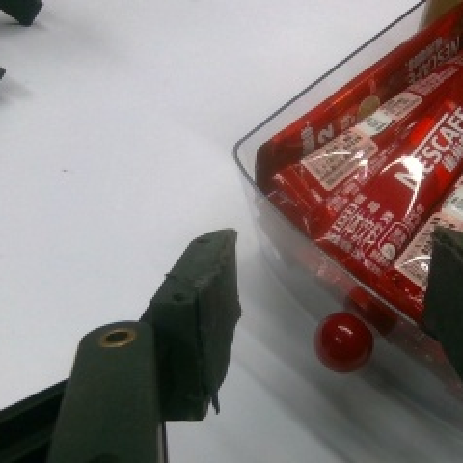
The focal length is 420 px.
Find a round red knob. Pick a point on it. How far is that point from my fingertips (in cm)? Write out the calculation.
Where the fingertips would meet: pixel (327, 263), depth: about 11.2 cm
Round red knob: pixel (344, 342), depth: about 11.7 cm
Forward = object depth - fingertip depth = 11.7 - 11.2 = 0.5 cm
Right of the fingertips: about 0.5 cm
Down from the fingertips: about 2.2 cm
Distance = sqrt(forward^2 + right^2 + down^2) = sqrt(0.5^2 + 0.5^2 + 2.2^2) = 2.3 cm
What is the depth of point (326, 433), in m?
0.137
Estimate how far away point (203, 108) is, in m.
0.245
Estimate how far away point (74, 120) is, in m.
0.229
